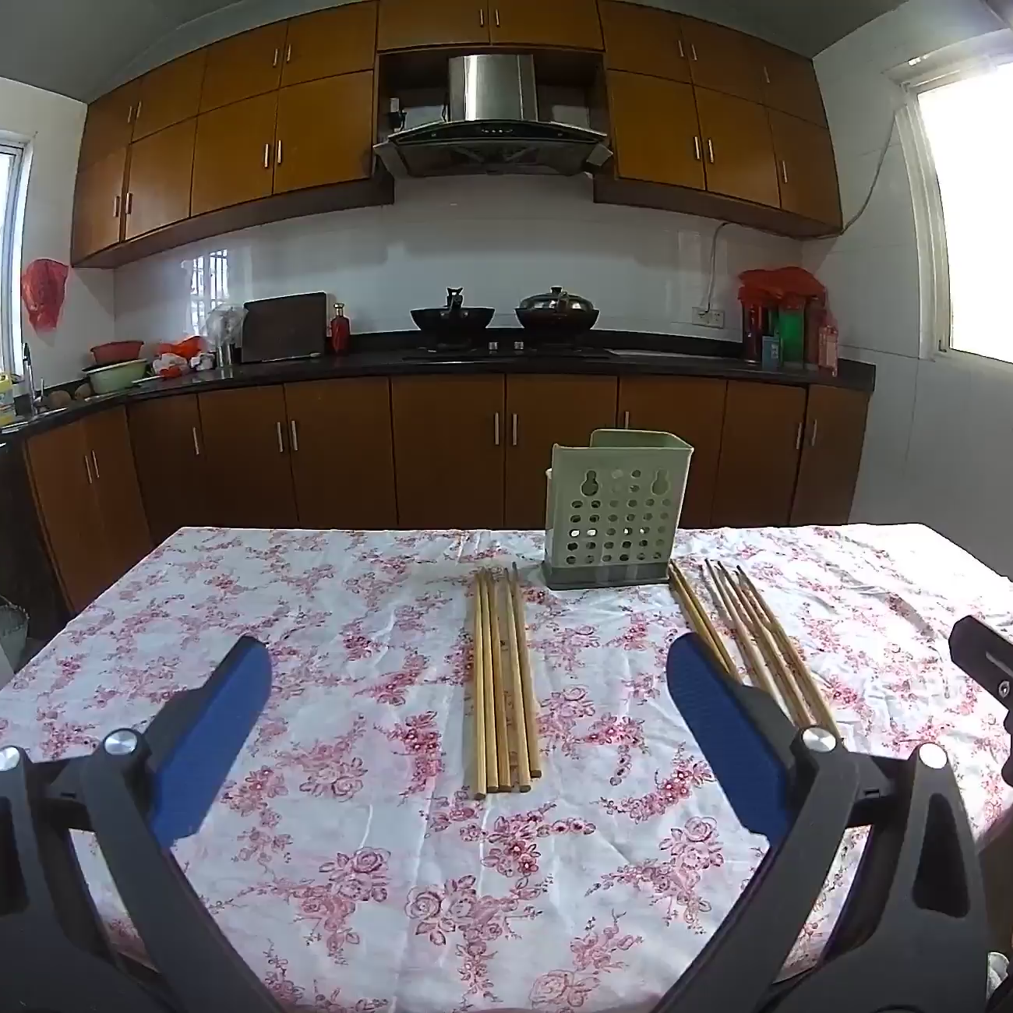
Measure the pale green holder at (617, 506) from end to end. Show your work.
Real size ≈ 16.0 cm
Endpoints: (614, 586), (621, 429)
Apparent size = √((621 − 614)² + (586 − 429)²) = 157 px
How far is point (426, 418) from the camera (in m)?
1.588
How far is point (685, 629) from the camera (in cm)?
38.8
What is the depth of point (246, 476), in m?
1.675
